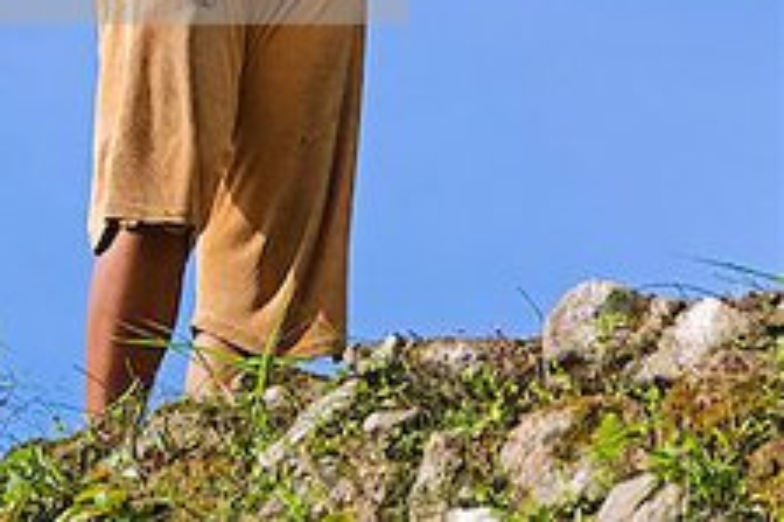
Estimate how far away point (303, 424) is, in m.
8.859
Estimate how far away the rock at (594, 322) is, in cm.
916.6
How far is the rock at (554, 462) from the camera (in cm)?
822.8
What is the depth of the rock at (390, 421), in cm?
870.3
